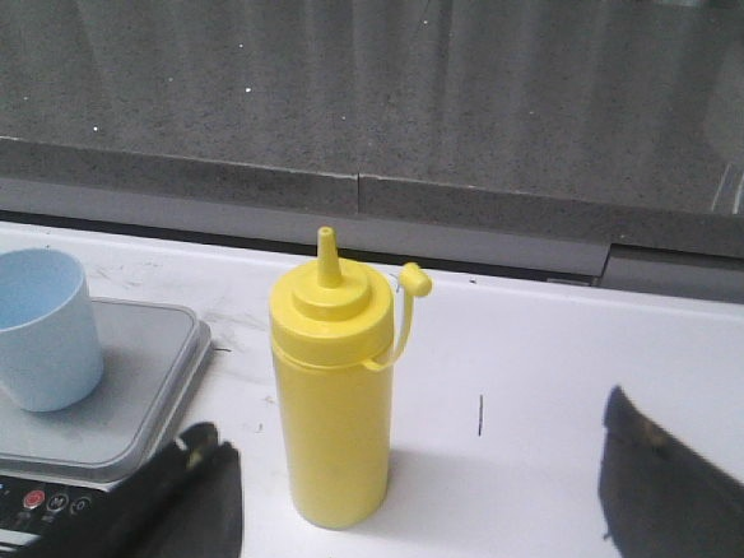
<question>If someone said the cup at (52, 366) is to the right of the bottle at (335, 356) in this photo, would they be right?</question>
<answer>no</answer>
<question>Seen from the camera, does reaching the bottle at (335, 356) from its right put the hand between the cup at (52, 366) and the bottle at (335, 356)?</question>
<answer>no</answer>
